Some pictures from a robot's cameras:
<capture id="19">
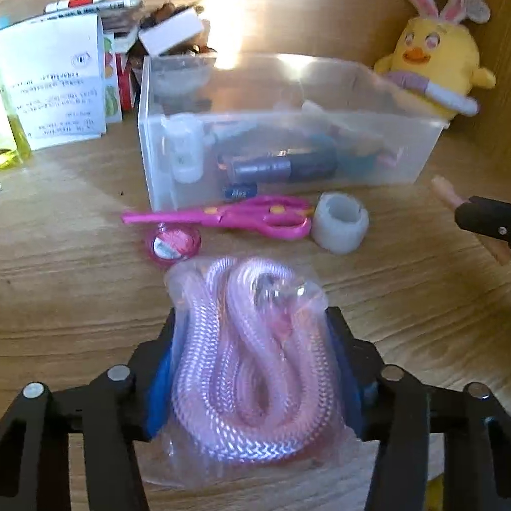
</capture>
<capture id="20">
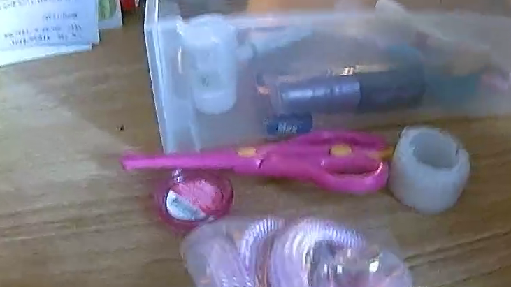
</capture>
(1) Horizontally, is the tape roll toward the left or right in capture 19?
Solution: Right
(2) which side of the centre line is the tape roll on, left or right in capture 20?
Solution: Right
